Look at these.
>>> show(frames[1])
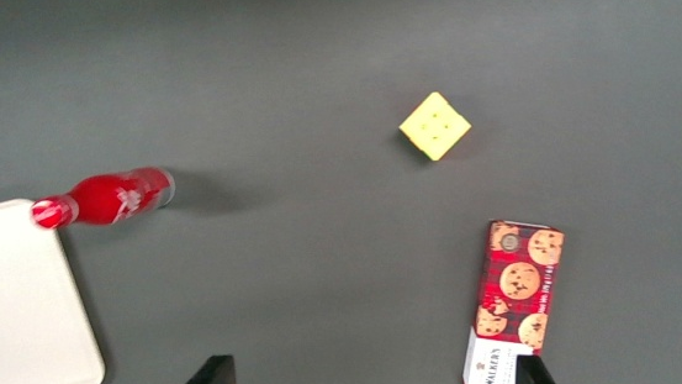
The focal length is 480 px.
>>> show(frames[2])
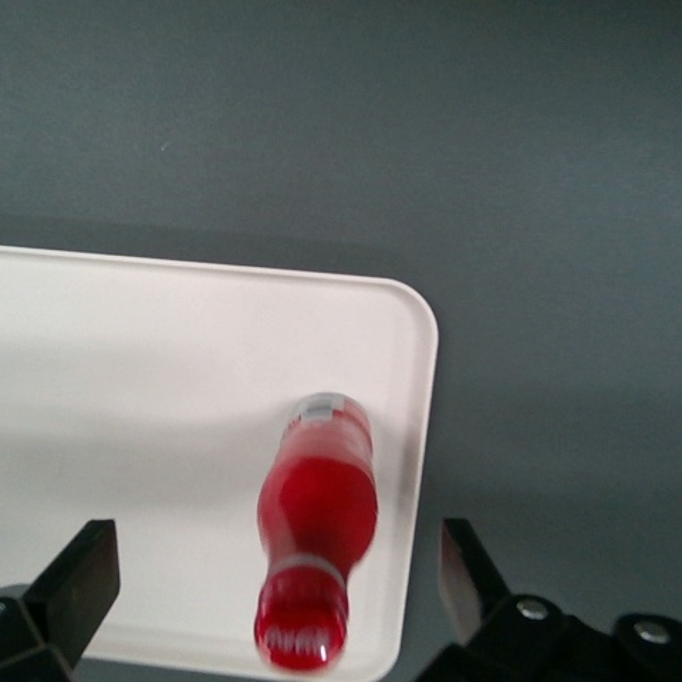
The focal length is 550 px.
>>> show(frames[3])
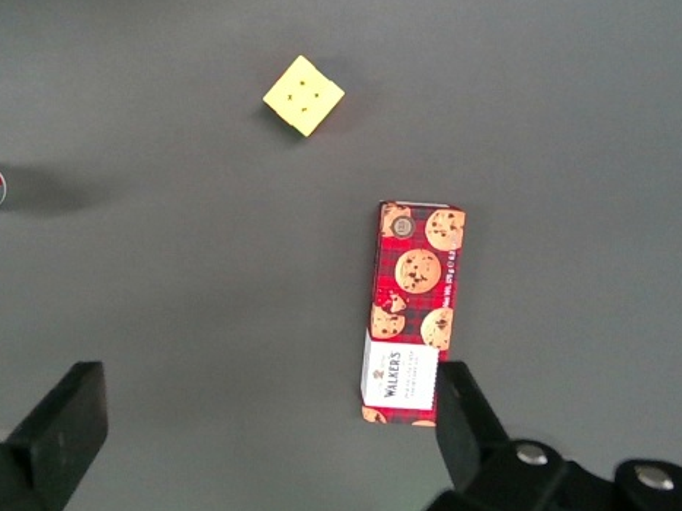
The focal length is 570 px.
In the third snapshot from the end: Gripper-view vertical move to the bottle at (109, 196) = up
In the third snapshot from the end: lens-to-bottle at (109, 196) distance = 47.2 cm
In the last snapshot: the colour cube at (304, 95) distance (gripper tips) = 41.3 cm
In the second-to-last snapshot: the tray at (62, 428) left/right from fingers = left by 14.9 cm
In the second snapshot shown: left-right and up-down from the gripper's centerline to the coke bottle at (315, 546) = right by 1.3 cm; down by 2.5 cm
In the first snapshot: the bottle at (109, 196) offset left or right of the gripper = left by 28.4 cm
